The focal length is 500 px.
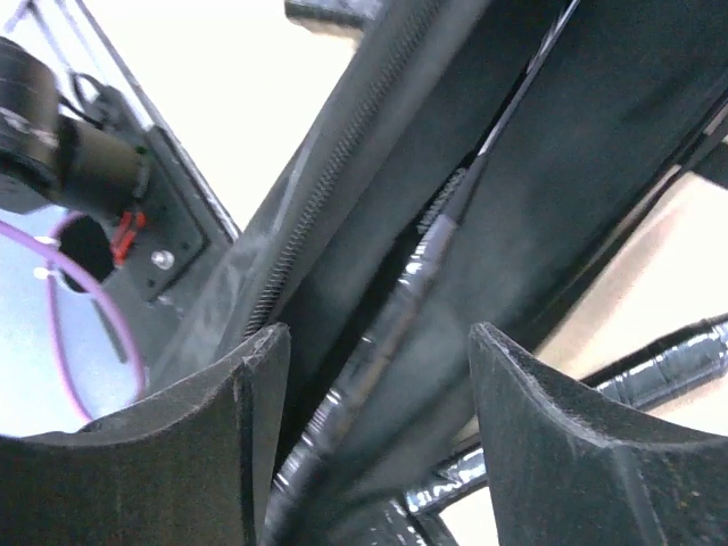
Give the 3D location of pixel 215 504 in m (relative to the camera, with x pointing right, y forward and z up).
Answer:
(-0.024, 0.081, -0.038)

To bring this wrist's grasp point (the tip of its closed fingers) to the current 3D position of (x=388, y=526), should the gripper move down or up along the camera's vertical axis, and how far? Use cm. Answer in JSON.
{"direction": "down", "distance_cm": 12.1}

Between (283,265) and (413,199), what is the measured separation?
10.4 cm

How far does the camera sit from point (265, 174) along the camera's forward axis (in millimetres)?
352

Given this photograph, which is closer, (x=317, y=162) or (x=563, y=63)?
(x=317, y=162)

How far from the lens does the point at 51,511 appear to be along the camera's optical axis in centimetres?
4.7

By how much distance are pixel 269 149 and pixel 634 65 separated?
233 millimetres

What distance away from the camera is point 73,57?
481 millimetres

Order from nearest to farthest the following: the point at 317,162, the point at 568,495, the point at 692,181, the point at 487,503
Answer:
1. the point at 568,495
2. the point at 317,162
3. the point at 692,181
4. the point at 487,503

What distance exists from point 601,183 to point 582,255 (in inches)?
1.41

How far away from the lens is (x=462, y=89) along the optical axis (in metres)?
0.25

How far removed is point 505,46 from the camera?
246 millimetres

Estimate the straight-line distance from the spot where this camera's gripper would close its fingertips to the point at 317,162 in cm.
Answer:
5.6

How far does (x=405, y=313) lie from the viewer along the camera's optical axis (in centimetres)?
25.4

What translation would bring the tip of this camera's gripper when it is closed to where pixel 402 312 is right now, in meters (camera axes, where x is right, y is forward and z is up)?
(0.015, 0.104, -0.002)

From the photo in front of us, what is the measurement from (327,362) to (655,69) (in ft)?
0.71

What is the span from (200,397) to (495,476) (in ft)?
0.22

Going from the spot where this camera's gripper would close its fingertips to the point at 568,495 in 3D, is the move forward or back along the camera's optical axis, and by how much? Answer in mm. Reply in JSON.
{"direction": "back", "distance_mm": 83}

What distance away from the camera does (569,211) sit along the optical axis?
23.9 cm

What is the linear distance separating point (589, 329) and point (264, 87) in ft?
0.91

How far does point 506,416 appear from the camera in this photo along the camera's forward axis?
3.95 inches

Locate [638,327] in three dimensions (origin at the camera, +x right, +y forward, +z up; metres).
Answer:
(0.131, 0.229, -0.026)

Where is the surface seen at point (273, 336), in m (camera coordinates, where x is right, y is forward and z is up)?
(-0.023, 0.129, -0.016)

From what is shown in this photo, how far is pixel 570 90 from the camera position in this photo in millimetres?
241

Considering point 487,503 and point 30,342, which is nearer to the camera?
point 487,503

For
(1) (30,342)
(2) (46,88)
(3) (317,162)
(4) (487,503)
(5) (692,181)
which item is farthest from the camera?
(1) (30,342)

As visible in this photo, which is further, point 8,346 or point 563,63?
point 8,346
